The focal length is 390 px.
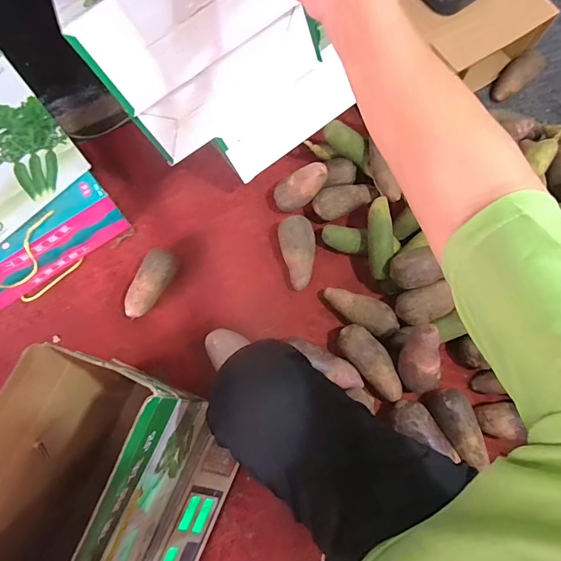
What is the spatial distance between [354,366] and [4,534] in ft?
1.969

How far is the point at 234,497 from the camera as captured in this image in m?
0.749

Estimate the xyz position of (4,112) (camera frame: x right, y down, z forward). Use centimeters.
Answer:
(-42.9, -26.0, 60.8)

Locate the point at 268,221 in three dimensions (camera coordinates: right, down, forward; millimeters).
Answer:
(-29, -143, 945)

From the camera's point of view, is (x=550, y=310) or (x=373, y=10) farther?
(x=373, y=10)

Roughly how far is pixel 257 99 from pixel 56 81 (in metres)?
0.513

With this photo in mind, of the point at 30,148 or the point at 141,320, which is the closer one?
the point at 30,148

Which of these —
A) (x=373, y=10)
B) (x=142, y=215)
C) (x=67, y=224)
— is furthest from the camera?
(x=142, y=215)

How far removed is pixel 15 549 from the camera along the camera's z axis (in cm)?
50.3

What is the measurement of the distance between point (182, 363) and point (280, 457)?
1.646 ft

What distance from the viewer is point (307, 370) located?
403mm

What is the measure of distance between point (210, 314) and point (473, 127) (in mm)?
678

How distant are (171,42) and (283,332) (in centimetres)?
54.6

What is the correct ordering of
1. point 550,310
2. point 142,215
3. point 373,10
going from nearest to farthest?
point 550,310, point 373,10, point 142,215

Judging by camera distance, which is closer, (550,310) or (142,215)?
(550,310)

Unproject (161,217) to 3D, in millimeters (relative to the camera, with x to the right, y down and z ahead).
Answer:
(-274, -145, 899)

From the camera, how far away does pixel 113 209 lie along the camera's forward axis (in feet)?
2.705

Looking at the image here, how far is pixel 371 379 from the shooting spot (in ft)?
2.558

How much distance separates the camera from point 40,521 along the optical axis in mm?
540

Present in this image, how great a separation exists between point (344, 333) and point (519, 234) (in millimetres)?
576

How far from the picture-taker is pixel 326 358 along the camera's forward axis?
763 millimetres

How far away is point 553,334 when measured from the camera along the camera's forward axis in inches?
8.06

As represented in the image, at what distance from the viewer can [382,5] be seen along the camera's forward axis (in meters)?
0.283
